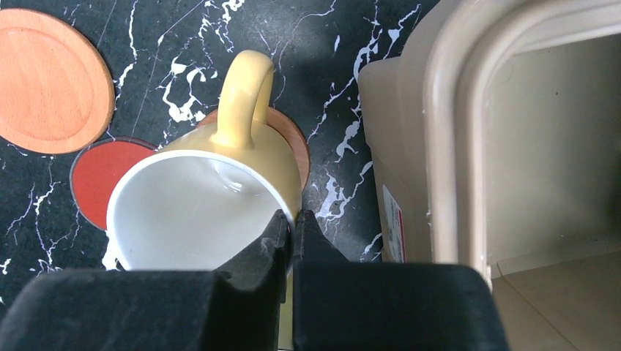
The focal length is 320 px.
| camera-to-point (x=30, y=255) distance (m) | 0.250 |
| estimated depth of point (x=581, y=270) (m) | 0.264 |
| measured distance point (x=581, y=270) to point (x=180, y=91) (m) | 0.349 |
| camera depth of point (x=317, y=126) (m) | 0.232 |
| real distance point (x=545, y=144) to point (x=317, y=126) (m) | 0.179 |
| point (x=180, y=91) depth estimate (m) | 0.217 |
